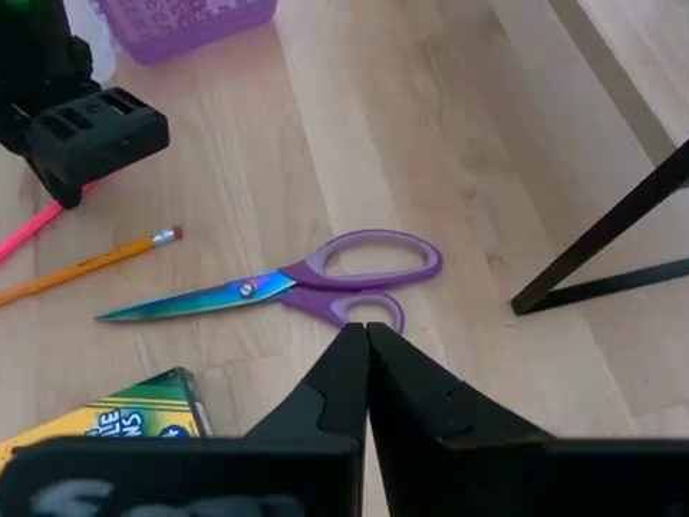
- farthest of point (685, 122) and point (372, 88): point (372, 88)
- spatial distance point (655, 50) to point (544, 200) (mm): 149
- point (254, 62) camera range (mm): 357
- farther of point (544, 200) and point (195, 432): point (544, 200)
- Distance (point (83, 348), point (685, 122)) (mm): 301
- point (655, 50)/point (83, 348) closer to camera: point (655, 50)
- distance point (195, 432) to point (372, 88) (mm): 270
